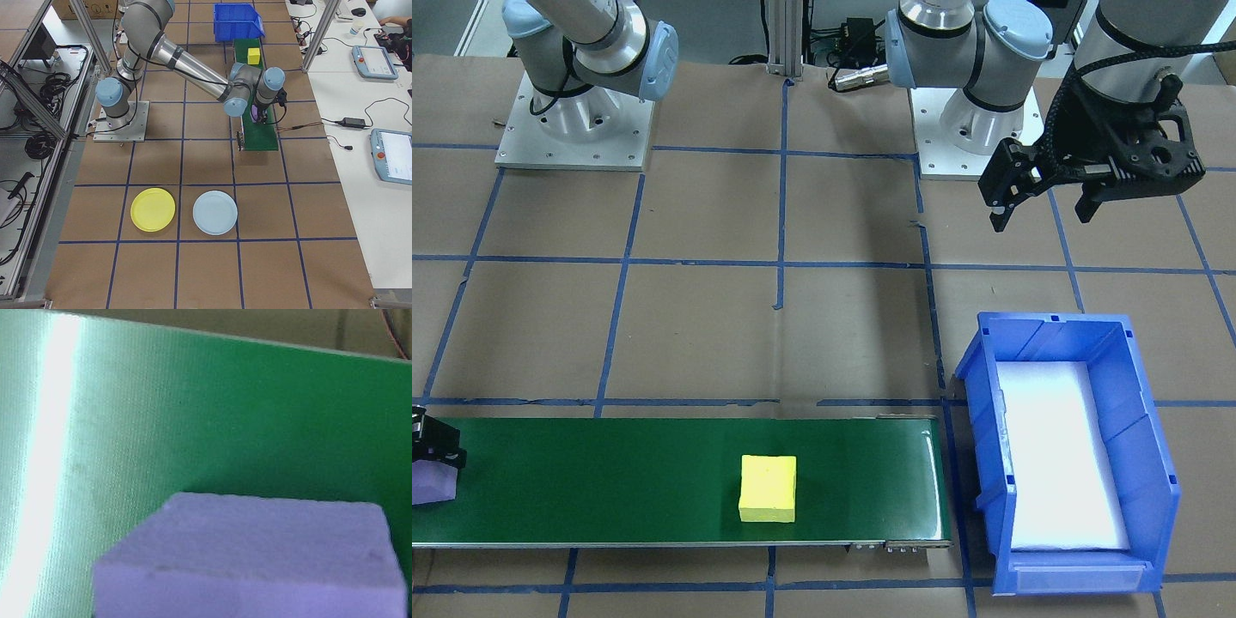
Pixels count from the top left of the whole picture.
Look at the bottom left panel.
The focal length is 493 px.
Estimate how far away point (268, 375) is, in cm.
14.3
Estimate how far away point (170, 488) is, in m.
0.15
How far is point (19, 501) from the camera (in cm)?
16.5
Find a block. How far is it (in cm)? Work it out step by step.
Pixel: (249, 593)
Edge pixels: (93, 594), (407, 594)
Apparent size = 407 − 93 = 314 px
Actual size ≈ 6.1 cm
Distance = focal length × actual size ÷ apparent size = 493 × 6.1 ÷ 314 = 9.6 cm
